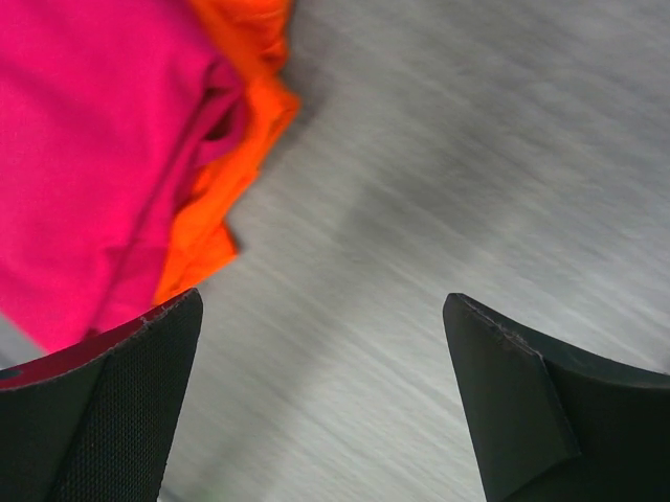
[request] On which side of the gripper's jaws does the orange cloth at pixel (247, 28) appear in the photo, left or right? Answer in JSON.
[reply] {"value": "left"}
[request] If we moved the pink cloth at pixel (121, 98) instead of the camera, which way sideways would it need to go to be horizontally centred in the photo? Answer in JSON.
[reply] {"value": "right"}
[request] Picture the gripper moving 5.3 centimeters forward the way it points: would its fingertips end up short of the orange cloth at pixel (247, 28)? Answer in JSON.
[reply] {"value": true}
